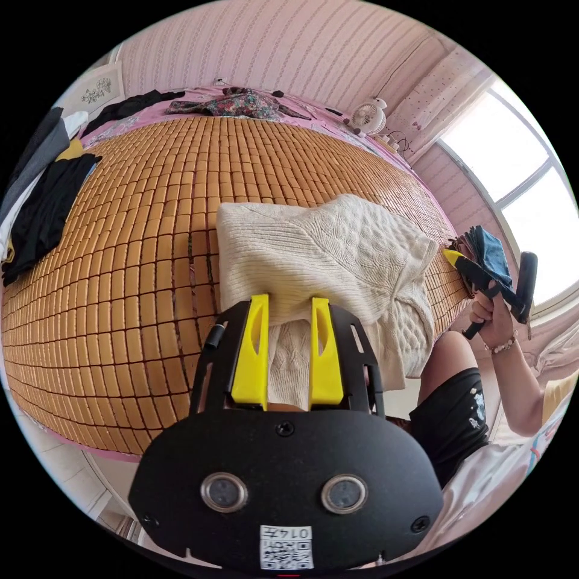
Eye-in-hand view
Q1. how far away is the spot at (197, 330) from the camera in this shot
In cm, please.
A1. I'd say 20.5 centimetres.

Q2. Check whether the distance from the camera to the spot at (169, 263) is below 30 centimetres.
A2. Yes

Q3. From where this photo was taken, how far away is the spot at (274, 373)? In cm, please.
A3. About 21.5 centimetres from the camera.

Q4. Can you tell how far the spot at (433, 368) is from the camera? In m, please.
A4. 0.396 metres or so.

